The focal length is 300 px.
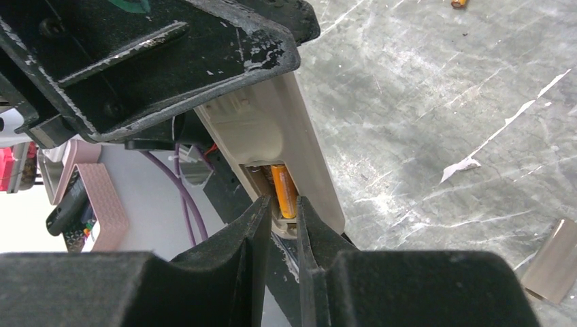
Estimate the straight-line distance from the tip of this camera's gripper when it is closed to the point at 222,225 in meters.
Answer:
0.280

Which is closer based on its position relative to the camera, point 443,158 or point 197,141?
point 443,158

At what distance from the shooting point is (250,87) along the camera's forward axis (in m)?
0.114

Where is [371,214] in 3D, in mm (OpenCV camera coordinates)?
(76, 51, 286)

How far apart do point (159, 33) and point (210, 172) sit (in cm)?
33.5

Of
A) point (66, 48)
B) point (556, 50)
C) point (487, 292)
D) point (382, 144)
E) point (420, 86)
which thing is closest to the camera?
point (487, 292)

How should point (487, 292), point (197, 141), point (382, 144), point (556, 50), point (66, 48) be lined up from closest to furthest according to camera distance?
point (487, 292)
point (66, 48)
point (556, 50)
point (382, 144)
point (197, 141)

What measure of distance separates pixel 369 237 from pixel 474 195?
0.329ft

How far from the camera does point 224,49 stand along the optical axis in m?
0.094

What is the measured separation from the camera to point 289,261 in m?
0.337

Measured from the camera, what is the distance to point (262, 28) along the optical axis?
8.8cm

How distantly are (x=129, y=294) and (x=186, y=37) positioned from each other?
8.5 centimetres

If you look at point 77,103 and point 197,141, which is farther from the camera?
point 197,141

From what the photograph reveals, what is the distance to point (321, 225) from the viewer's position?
98 mm

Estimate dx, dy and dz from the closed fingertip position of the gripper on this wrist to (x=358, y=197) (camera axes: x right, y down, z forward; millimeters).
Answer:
(70, 16, 145)

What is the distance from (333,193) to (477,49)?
181mm

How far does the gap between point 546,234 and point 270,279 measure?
0.882 ft

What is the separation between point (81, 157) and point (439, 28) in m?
0.678

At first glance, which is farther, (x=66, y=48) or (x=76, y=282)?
(x=66, y=48)

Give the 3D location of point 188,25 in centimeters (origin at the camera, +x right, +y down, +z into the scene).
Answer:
(-3.3, -4.3, 9.2)

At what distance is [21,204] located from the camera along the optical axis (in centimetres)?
141.0

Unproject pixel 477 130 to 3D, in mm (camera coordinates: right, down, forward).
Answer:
(147, -25, 234)

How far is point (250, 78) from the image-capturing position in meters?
0.098

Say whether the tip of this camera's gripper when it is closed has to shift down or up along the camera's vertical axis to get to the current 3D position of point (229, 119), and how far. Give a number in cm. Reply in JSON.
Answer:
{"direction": "up", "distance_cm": 3.7}

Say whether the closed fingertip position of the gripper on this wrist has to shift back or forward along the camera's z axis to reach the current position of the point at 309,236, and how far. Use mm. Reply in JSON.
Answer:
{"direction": "back", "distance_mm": 60}

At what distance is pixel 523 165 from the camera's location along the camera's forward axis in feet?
0.712

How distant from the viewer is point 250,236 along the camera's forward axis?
0.089m
